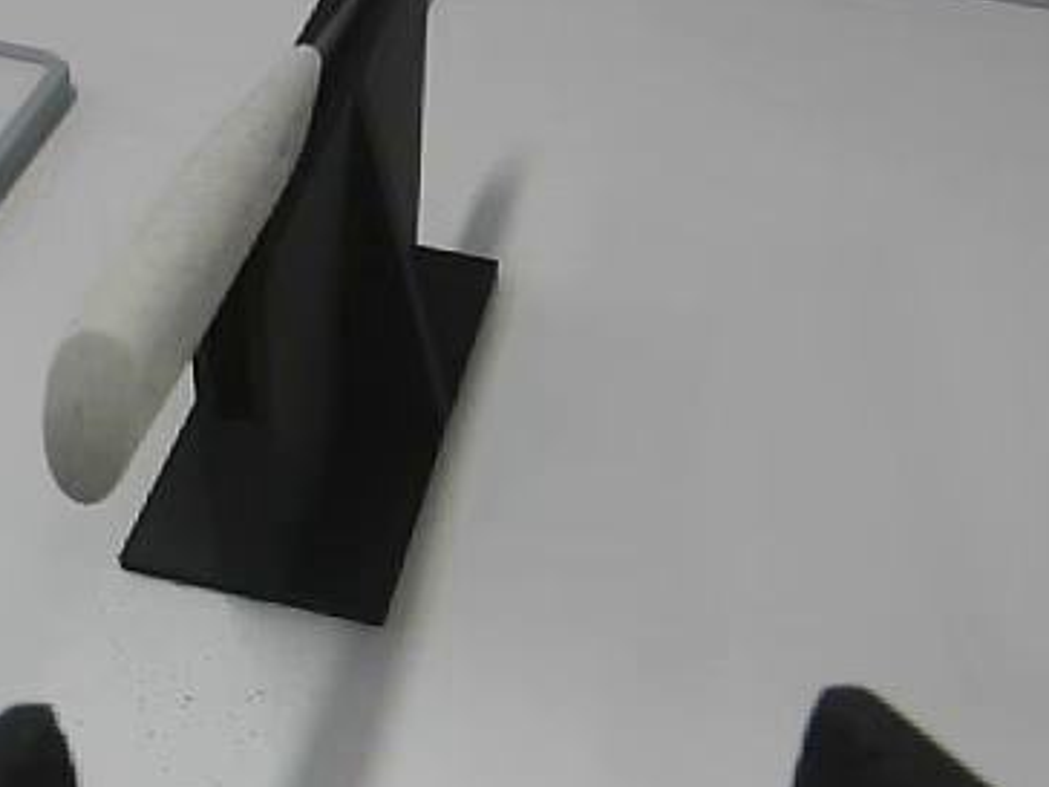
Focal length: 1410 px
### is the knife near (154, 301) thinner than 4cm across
yep

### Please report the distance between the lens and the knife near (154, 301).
26.2cm

